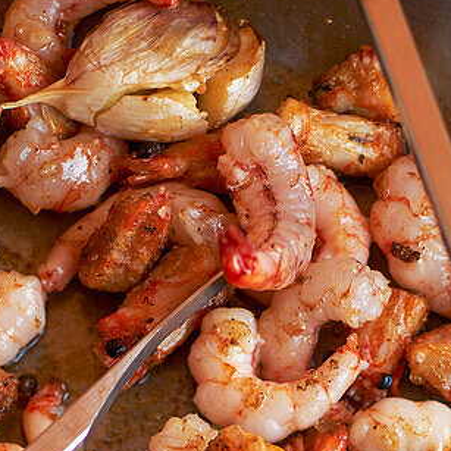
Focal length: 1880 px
### I need the width of the garlic skin. In centimeters, please. No need to be exact.
It's about 4 cm across.

### So how far away from us is the garlic skin in this picture? In centimeters, please. No need to be exact.
The depth is 51 cm.

### Before I go further, how long is the garlic skin? In centimeters, please. No need to be exact.
Estimated 7 cm.

